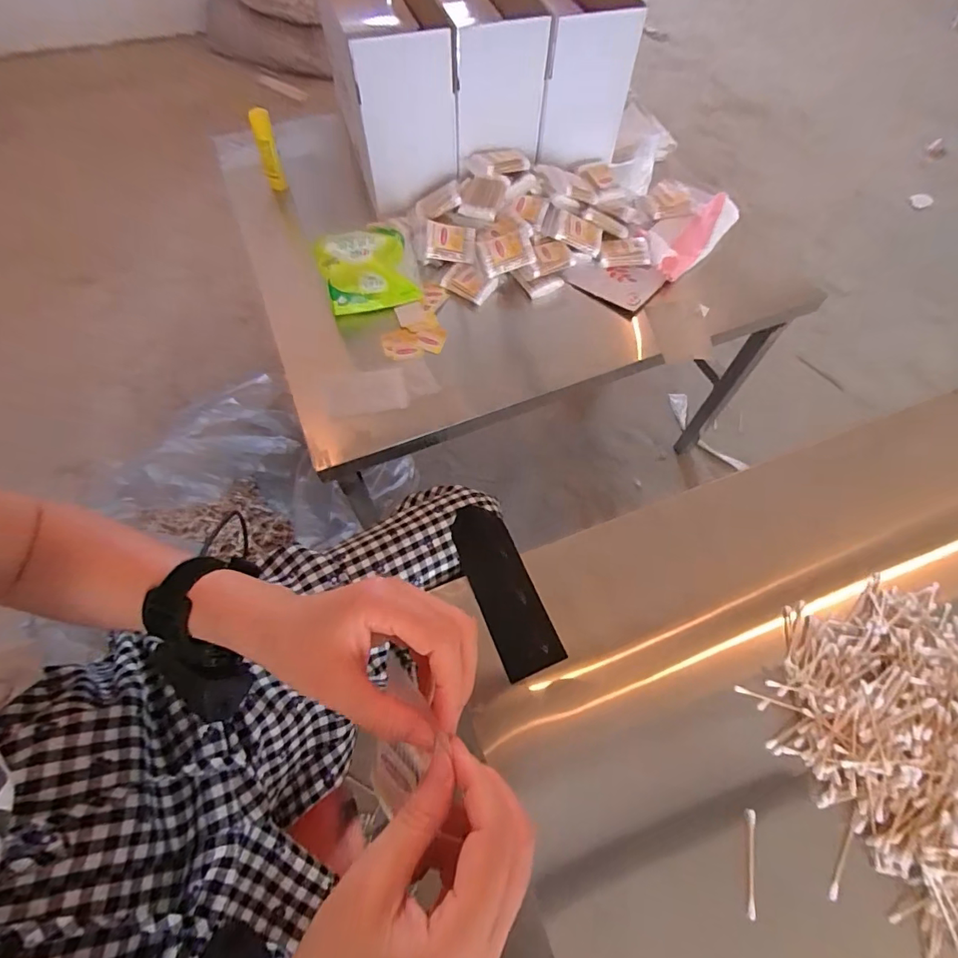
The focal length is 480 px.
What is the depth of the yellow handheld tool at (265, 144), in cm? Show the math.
Edges: (256, 106), (278, 193)
True size across the view: about 14.8 cm
Size in pixels = sqrt((278 - 256)^2 + (193 - 106)^2) = 90 px
Depth = focal length * true size / size in pixels = 480 * 14.8 / 90 = 78.9 cm
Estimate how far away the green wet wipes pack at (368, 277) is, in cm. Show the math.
Edges: (317, 267), (405, 241)
True size across the view: about 12.9 cm
Size in pixels = sqrt((405 - 317)^2 + (267 - 241)^2) = 92 px
Depth = focal length * true size / size in pixels = 480 * 12.9 / 92 = 67.3 cm
